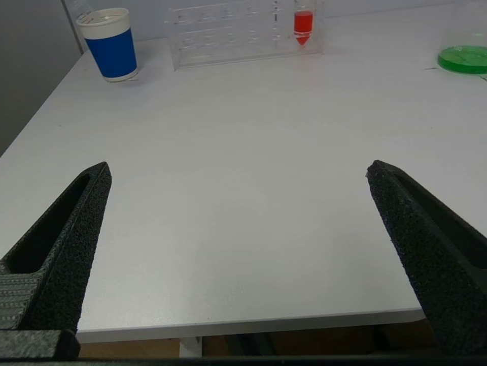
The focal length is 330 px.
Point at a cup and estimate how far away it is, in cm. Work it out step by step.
Pixel: (105, 28)
Edges: (89, 48), (133, 42)
Size in pixels = sqrt((133 - 89)^2 + (48 - 42)^2) = 44 px
Real size ≈ 6.6 cm
Distance from the camera = focal length * real size / size in pixels = 330 * 6.6 / 44 = 49.5 cm
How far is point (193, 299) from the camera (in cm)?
23.0
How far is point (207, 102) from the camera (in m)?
0.44
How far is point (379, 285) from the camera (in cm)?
22.0
